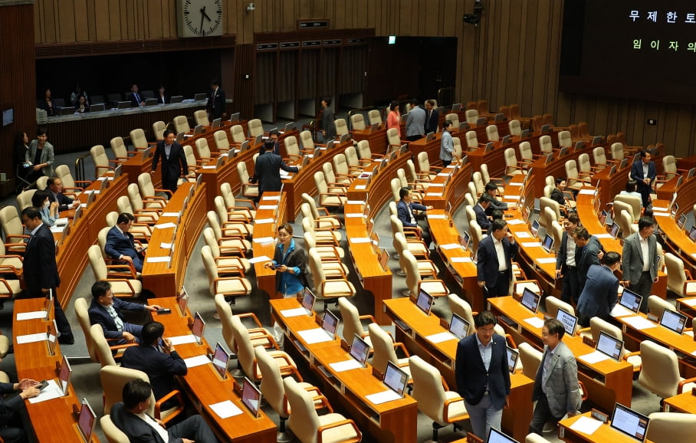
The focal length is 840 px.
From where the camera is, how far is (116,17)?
1752 cm

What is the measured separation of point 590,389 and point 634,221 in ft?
21.3

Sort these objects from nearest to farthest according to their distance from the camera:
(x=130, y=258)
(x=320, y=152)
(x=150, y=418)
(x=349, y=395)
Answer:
(x=150, y=418) → (x=349, y=395) → (x=130, y=258) → (x=320, y=152)

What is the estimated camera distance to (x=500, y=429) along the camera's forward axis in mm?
7216

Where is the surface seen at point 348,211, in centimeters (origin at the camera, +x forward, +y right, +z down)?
(1244, 1, -14)

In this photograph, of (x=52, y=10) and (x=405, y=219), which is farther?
(x=52, y=10)

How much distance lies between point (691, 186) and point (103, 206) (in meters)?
11.1

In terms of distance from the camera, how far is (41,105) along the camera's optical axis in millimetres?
17843

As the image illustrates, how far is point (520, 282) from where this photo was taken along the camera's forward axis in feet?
33.8

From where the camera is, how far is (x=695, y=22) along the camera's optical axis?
17769 mm

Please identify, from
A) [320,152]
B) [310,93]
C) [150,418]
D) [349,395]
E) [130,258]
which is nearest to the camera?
[150,418]

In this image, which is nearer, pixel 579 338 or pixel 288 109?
pixel 579 338

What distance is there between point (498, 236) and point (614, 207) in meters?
5.12

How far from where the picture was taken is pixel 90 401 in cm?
737

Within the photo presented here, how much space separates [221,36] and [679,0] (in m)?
10.3

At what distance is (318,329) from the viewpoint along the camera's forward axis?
26.2ft

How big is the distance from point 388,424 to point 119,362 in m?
2.46

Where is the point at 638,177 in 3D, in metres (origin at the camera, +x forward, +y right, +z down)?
(14.72, 5.16, -0.78)

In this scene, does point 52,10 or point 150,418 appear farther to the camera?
point 52,10

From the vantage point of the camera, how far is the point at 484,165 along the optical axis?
1498cm

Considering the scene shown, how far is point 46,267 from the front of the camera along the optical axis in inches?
320

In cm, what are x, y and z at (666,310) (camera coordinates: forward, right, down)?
(869, 333, 93)

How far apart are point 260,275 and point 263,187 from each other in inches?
160
